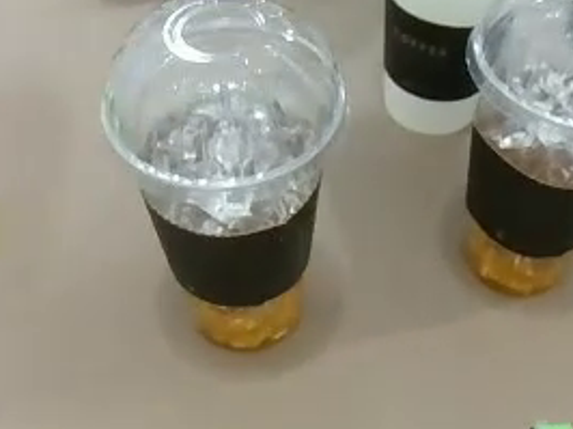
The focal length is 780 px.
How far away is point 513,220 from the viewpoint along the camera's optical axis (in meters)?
0.347

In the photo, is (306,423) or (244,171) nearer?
(244,171)

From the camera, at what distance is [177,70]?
25.9cm

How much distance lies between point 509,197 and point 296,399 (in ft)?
0.457

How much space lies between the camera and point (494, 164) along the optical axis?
0.332 metres

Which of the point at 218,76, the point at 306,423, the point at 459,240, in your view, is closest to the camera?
the point at 218,76

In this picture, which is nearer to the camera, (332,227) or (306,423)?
(306,423)

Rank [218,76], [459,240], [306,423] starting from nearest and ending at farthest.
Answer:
[218,76] < [306,423] < [459,240]

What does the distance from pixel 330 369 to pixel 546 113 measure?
0.168m

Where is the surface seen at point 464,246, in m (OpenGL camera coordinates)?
(0.098, -0.018, -0.423)

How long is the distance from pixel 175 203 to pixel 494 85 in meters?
0.130

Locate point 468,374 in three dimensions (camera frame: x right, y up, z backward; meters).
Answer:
(0.089, -0.080, -0.374)

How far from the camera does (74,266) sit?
419mm

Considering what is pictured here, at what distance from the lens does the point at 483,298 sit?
0.401 m

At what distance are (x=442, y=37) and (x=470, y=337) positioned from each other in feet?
0.532

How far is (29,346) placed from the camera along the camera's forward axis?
0.389 m

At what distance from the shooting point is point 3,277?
1.361ft

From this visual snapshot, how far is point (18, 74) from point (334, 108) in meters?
0.326

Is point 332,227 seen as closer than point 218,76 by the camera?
No

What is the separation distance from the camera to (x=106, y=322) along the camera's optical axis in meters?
0.397

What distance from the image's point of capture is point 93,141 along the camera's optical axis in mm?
478

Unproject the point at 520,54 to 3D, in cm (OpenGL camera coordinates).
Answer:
(9.0, 6.3, -29.0)

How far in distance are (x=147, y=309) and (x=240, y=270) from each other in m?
0.107
